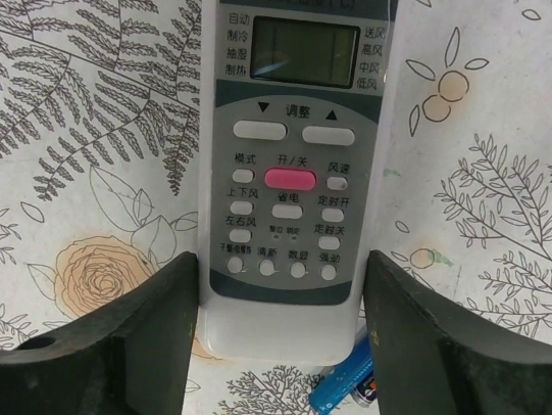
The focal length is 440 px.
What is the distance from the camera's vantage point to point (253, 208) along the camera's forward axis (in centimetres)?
12.5

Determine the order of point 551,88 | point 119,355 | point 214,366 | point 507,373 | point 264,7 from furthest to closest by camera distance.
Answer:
point 214,366
point 551,88
point 264,7
point 119,355
point 507,373

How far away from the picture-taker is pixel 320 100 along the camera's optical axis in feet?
0.374

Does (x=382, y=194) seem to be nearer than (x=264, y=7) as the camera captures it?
No

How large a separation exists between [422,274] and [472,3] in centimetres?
8.8

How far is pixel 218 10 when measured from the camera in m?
0.108

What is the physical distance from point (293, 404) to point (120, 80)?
0.137 m

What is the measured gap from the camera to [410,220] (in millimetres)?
149

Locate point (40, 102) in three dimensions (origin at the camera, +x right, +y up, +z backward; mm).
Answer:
(-73, 32, -137)

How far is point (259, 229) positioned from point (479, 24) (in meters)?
0.087

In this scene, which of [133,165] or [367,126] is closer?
[367,126]

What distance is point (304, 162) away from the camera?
120mm

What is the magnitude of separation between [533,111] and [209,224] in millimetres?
105

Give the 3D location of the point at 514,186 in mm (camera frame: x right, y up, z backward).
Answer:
(79, 7, -144)

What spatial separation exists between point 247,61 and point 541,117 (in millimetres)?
94

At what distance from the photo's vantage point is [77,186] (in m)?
0.147

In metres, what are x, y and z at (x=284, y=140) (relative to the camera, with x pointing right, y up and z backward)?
(0.002, 0.018, -0.118)

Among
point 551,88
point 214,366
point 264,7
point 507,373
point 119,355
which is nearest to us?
point 507,373

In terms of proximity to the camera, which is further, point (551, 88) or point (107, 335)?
point (551, 88)

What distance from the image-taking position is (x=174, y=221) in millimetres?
150

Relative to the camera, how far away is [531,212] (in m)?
0.147

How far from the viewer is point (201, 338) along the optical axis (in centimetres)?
14.5

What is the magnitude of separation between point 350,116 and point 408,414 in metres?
0.072
